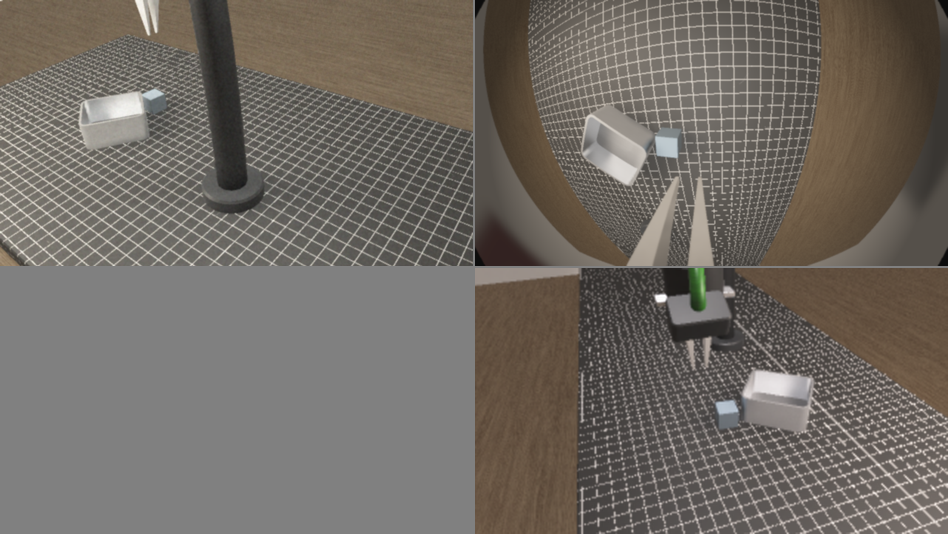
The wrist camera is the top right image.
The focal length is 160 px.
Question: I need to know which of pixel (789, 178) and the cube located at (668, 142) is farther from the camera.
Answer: pixel (789, 178)

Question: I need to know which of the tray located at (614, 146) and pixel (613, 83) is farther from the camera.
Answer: tray located at (614, 146)

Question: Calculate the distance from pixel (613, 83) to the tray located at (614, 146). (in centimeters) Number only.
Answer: 11.4

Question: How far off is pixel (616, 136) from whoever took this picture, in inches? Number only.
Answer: 9.9

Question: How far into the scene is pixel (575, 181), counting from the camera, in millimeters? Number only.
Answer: 316

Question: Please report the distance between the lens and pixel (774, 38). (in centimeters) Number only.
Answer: 18.8

